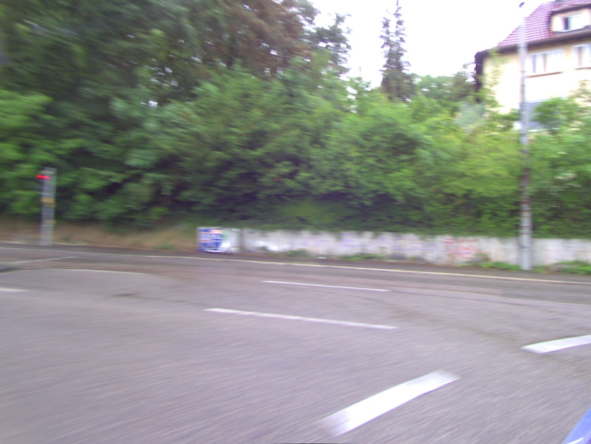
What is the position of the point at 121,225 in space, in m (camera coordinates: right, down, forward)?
(-8.39, 0.14, 18.17)

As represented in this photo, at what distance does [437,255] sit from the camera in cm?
1392

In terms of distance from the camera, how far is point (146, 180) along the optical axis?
666 inches

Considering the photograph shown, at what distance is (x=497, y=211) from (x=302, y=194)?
301 inches

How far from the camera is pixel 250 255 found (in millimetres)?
15391

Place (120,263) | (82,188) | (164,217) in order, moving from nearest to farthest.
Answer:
(120,263)
(164,217)
(82,188)

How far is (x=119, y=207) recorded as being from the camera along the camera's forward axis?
1738cm

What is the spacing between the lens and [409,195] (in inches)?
561

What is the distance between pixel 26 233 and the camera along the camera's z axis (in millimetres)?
18162

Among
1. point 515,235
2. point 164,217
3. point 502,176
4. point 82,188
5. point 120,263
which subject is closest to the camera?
point 120,263

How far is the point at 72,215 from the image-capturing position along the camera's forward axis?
59.0 feet

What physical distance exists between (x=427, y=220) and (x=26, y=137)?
19218 millimetres

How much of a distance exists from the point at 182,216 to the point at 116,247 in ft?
10.8

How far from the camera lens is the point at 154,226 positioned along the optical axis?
18.1 metres

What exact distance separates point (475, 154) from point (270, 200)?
8.27 m

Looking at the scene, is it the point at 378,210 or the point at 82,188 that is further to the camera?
the point at 82,188

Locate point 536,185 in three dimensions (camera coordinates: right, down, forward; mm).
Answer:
(8369, -1208, 12290)

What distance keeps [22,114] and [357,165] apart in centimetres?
1458

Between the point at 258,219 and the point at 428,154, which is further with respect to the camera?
the point at 258,219

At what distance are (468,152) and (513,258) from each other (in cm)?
421

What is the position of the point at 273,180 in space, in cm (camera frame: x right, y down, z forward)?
(-86, -156, 1440)

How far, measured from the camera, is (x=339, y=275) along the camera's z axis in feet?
35.4
